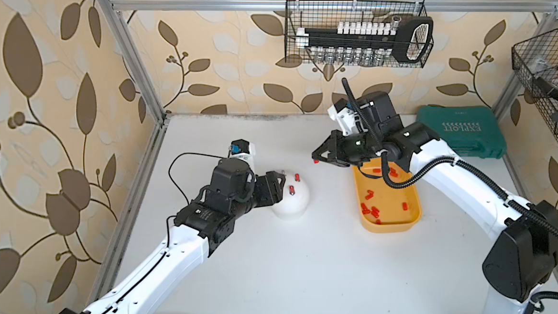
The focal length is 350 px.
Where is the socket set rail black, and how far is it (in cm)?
(409, 39), 85.5 cm
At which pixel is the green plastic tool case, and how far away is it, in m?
(470, 130), 1.119 m
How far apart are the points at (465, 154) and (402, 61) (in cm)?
38.9
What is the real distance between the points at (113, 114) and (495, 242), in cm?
98.2
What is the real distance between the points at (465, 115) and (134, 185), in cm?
109.7
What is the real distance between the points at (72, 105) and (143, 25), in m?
0.320
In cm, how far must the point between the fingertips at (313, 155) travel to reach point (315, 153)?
1.4
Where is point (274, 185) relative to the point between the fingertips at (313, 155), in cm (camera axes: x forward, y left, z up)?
-8.3, 8.3, -6.1
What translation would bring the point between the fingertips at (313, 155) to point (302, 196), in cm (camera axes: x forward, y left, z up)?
10.3, 2.5, -10.9
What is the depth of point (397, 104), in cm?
123.2
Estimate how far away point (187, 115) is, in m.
1.239
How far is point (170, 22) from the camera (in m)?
0.995
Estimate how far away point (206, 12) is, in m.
0.981
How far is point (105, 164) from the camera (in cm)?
96.5
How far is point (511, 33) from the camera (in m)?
1.015
